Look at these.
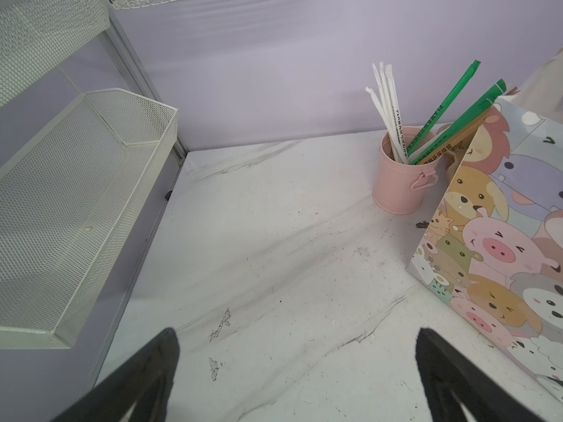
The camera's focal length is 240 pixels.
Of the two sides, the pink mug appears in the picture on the right.
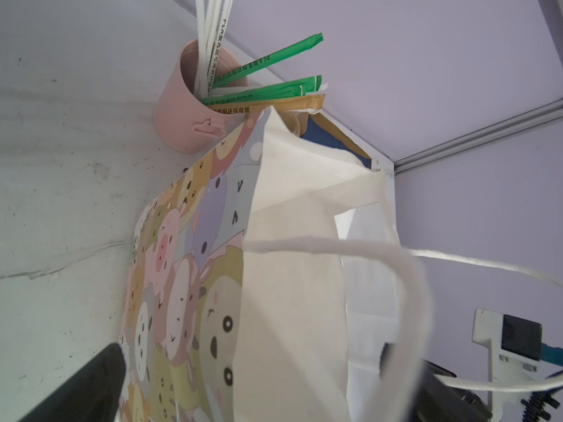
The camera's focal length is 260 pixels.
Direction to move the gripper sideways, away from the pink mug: right.
